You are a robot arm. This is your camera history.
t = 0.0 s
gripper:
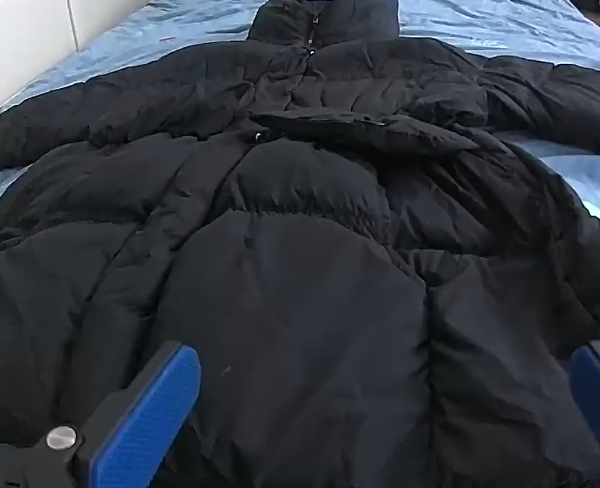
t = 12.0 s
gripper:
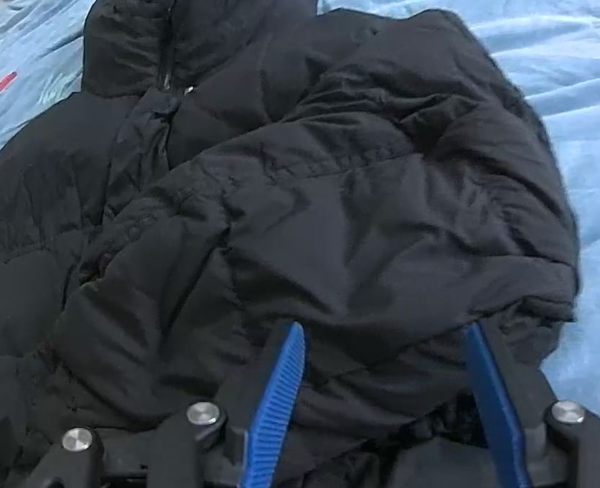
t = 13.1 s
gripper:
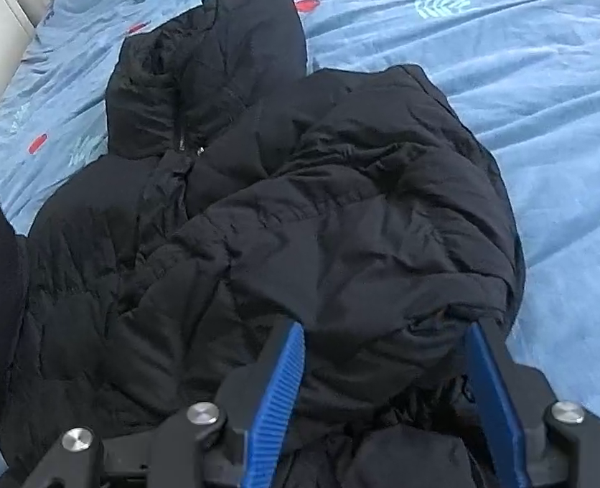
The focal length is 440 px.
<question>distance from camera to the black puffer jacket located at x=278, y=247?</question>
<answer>Around 26.5 cm.</answer>
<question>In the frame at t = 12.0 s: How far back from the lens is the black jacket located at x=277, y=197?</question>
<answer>Around 20.8 cm.</answer>
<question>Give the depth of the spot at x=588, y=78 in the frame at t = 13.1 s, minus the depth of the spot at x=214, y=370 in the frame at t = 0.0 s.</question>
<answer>14.8 cm.</answer>
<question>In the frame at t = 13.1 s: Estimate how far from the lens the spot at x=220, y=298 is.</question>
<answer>Around 26.1 cm.</answer>
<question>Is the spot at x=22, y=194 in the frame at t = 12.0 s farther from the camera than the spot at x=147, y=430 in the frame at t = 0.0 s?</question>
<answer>Yep.</answer>
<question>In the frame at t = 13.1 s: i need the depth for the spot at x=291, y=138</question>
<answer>Around 35.6 cm.</answer>
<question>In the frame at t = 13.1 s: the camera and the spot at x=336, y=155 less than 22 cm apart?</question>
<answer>Nope.</answer>
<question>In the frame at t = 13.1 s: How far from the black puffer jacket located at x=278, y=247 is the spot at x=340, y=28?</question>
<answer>Around 37.4 cm.</answer>
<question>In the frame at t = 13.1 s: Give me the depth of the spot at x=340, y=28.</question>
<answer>Around 51.3 cm.</answer>
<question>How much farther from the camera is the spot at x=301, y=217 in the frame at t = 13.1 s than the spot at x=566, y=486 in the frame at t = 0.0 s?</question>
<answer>12.4 cm.</answer>
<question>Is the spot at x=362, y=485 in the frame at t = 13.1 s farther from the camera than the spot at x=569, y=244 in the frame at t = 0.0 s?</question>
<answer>Nope.</answer>
